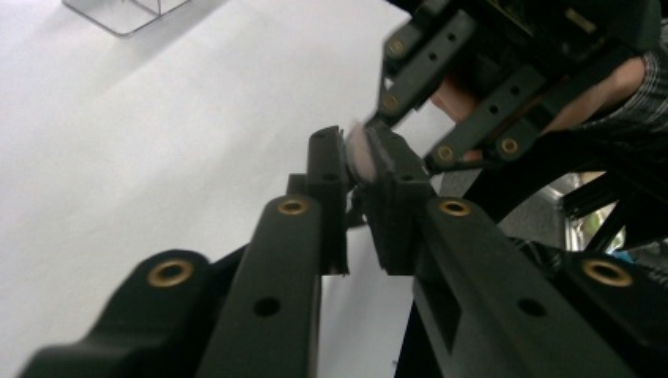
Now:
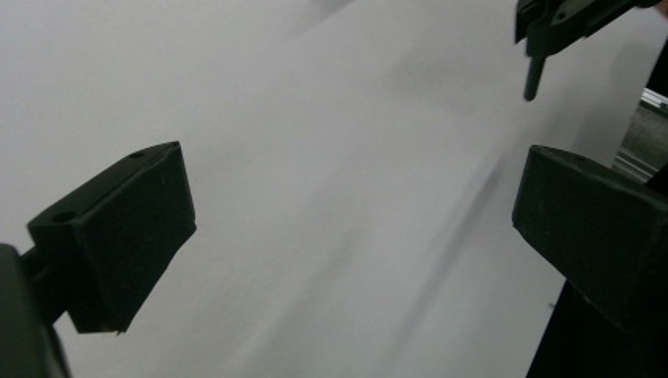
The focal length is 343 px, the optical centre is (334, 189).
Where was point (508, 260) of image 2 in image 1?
[350, 330]
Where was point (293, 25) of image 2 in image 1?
[92, 81]
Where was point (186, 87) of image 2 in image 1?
out of view
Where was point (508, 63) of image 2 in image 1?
[341, 109]
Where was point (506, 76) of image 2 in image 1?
[340, 123]
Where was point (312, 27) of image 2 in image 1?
[119, 82]
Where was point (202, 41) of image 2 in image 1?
out of view
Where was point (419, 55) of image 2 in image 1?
[251, 108]
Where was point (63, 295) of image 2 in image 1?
on the gripper
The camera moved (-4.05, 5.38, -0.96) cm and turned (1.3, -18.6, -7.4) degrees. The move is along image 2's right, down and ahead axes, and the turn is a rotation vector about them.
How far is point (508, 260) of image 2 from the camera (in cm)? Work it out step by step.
Same point in image 1: (350, 330)
Lens distortion: small
With the camera's turn undone = (350, 330) rotated by (-1.3, 18.6, 7.4) degrees = (447, 357)
Parallax in y = 357 − 260 = 97 px
Pixels from centre = 357 − 189 = 168 px
Depth = (focal length × move down − pixels from centre × move ahead) / parallax = (343 × 5.38 − 168 × (-0.96)) / 97 = (1845.34 − (-161.28)) / 97 = 2006.62 / 97 = 20.7 cm
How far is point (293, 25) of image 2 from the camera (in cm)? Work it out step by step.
Same point in image 1: (92, 81)
Lens distortion: small
With the camera's turn undone = (92, 81) rotated by (-1.3, 18.6, 7.4) degrees = (245, 85)
Parallax in y = 85 − 25 = 60 px
Pixels from centre = 85 − 189 = -104 px
Depth = (focal length × move down − pixels from centre × move ahead) / parallax = (343 × 5.38 − (-104) × (-0.96)) / 60 = (1845.34 − 99.84) / 60 = 1745.5 / 60 = 29.1 cm
